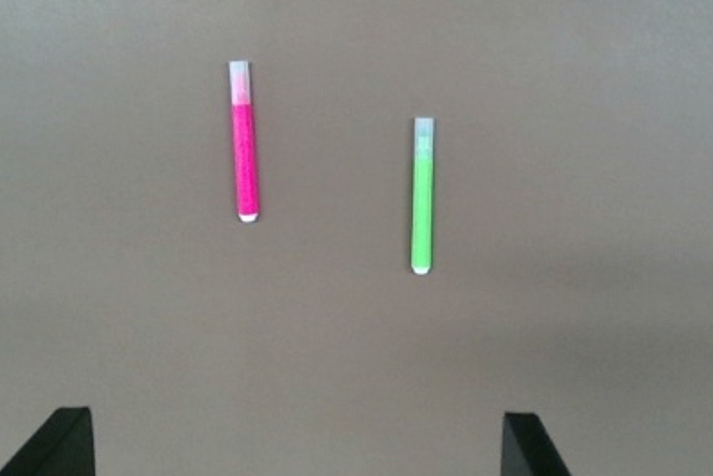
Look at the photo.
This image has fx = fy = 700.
If x runs from the photo's left edge rightward, is the pink pen at [241, 70]'s x minus the green pen at [424, 124]'s x negative? -> yes
In the camera's view, which direction should the gripper travel to get farther from the green pen at [424, 124], left or right? -> left
Should a stitched panorama frame go on the right or left edge to reveal more space on the pink pen at [241, 70]'s side of the gripper? -> left
